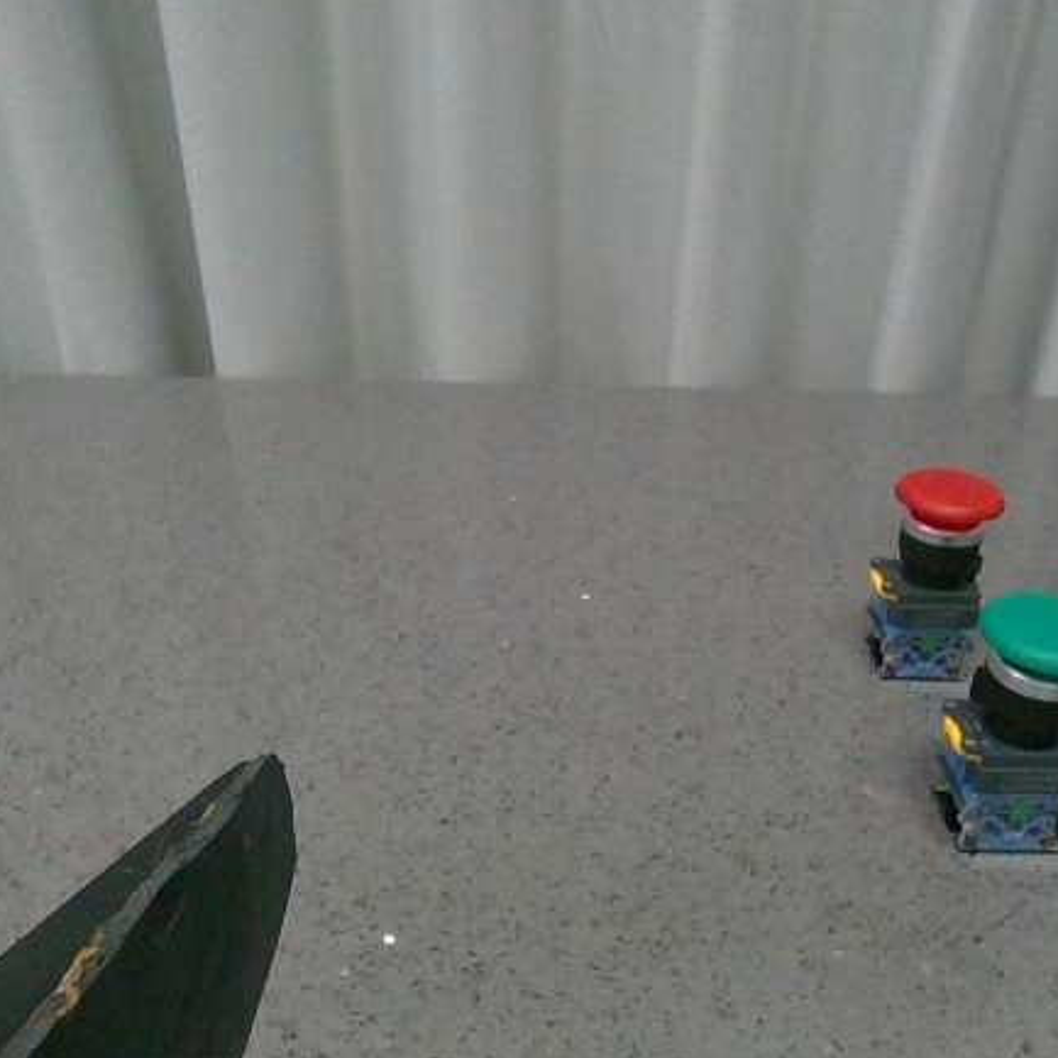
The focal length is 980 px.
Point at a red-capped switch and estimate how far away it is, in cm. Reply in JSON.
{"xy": [949, 497], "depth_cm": 35.1}
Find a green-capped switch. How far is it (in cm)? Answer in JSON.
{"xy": [1049, 634], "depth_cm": 26.8}
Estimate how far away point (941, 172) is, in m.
0.601
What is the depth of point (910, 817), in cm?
31.3
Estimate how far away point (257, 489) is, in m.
0.528
